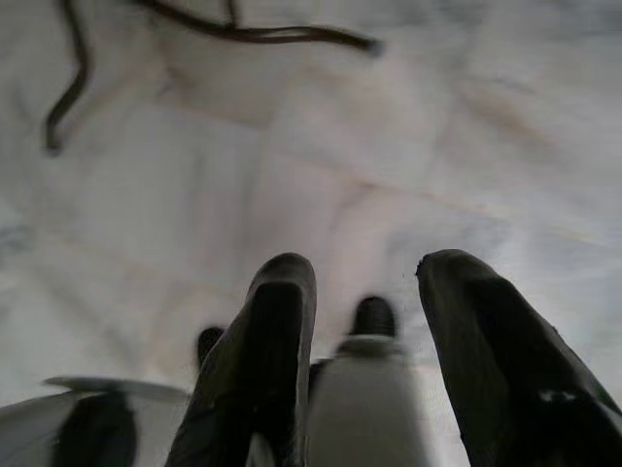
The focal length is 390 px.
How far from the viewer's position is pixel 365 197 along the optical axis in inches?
25.23

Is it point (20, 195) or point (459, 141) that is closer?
point (459, 141)

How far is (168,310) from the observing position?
2.267ft

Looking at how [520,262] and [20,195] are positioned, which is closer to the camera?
[520,262]

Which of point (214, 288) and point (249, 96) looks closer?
point (214, 288)

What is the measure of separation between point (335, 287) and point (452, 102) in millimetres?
353

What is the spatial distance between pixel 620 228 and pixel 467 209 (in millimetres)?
215

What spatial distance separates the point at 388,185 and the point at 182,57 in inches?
20.18

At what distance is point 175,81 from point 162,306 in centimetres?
45.7

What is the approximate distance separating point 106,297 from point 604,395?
0.823 meters

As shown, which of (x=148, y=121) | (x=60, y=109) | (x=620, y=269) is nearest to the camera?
(x=620, y=269)

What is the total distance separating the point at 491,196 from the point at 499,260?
0.099 meters

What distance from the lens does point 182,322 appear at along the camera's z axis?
675 mm

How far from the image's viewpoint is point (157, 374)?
2.192 ft

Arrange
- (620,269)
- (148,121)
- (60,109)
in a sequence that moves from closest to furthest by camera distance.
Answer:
(620,269)
(60,109)
(148,121)

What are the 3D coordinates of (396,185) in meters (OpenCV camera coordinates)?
(0.137, -0.071, 0.634)

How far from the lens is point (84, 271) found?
783 mm

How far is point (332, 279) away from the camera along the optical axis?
636mm

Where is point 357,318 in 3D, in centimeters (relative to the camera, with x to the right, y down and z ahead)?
(7.3, 14.0, 62.1)

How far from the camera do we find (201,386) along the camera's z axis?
0.234 ft

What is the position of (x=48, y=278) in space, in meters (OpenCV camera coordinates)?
(-0.536, 0.100, 0.800)

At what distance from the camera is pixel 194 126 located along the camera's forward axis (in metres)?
0.791

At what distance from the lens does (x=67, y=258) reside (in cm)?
79.9
